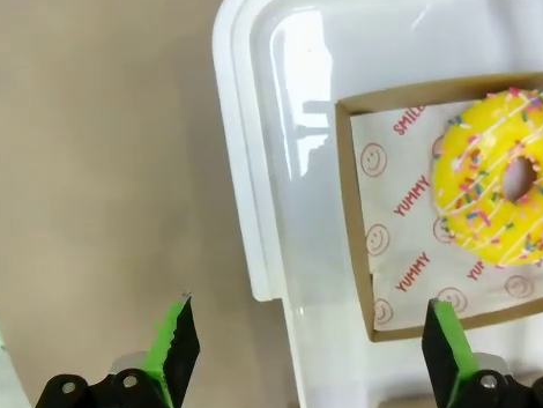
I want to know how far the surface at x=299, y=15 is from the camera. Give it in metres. about 0.200 m
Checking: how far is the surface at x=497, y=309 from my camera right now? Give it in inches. about 8.5 in
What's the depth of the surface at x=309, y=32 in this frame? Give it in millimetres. about 203 mm
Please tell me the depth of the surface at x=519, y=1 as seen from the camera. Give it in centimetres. about 18.2 cm
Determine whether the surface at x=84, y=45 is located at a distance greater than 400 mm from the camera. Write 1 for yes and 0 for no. 0
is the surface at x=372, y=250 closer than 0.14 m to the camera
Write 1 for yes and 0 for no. 0
